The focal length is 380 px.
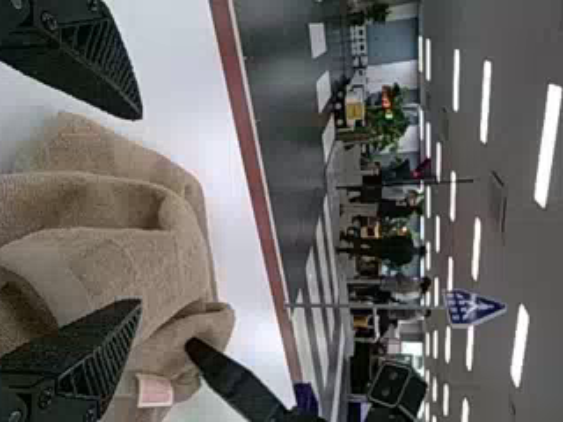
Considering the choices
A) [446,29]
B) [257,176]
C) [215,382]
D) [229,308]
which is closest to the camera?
[215,382]

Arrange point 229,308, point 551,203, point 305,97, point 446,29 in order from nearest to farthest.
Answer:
point 229,308 → point 551,203 → point 305,97 → point 446,29

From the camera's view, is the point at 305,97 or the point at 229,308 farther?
the point at 305,97

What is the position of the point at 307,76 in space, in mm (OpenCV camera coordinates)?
(382, -1996, 5625)

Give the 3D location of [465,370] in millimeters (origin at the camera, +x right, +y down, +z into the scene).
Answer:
(3352, 2904, 6825)

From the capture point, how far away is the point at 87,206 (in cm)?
30.7

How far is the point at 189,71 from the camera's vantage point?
483mm

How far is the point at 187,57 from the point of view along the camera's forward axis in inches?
18.81

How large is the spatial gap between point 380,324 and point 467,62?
5.904m

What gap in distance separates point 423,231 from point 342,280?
2.706 meters

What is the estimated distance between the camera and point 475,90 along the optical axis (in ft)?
20.958

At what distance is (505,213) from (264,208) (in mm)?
3754

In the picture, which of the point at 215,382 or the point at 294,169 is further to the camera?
the point at 294,169

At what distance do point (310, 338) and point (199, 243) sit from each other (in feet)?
16.876

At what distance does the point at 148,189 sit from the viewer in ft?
1.162

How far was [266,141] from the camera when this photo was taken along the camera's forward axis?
11.586 ft

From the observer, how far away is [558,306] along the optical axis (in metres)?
3.750

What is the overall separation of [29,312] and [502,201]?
6.100m

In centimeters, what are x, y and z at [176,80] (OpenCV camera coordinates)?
(-12.4, -15.6, 45.4)

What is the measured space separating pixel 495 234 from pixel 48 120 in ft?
21.138

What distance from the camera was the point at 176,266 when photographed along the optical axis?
0.361m

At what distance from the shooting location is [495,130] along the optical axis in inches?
217.16

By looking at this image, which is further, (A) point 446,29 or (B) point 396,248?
(A) point 446,29
